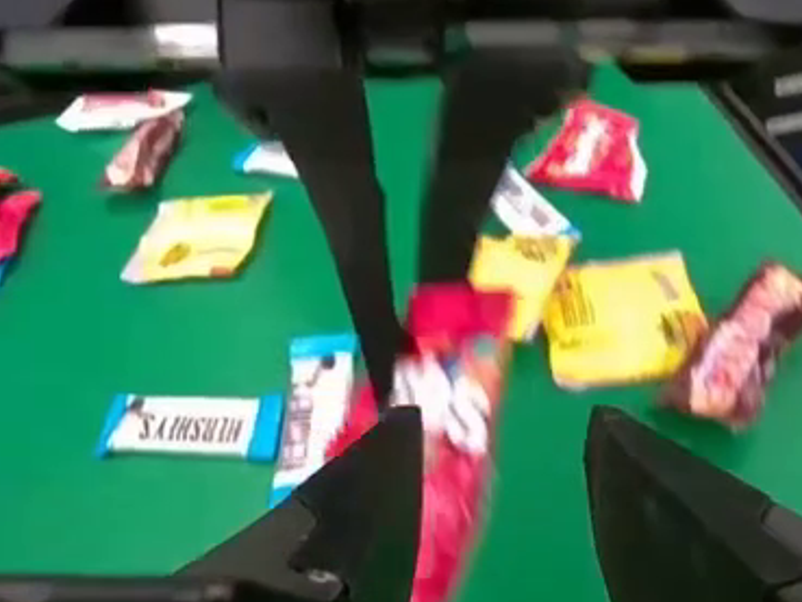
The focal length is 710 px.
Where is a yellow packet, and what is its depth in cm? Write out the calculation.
Location: (622, 316)
Opposite edges: (545, 332), (700, 310)
Apparent size = √((700 - 545)² + (332 - 310)²) = 157 px
Real size ≈ 7.4 cm
Depth = focal length · real size / apparent size = 710 · 7.4 / 157 = 33.5 cm
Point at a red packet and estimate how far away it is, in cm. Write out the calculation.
Location: (590, 159)
Opposite edges: (550, 139), (642, 157)
Apparent size = √((642 - 550)² + (157 - 139)²) = 94 px
Real size ≈ 5.9 cm
Depth = focal length · real size / apparent size = 710 · 5.9 / 94 = 44.6 cm
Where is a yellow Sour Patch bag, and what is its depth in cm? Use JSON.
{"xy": [522, 261], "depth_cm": 37.0}
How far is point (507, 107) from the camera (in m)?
0.142
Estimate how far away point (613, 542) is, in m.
0.088
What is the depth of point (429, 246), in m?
0.154
